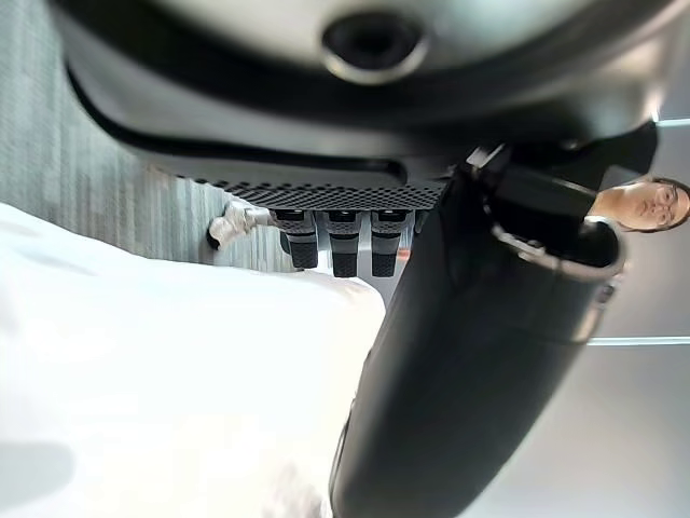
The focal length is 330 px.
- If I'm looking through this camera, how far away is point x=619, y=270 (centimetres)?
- It's 5.7 centimetres away.
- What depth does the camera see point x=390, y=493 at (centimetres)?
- Somewhere near 8.3 centimetres.
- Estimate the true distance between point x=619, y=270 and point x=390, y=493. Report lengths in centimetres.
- Roughly 7.2 centimetres.
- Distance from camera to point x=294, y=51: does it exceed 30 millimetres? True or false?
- true
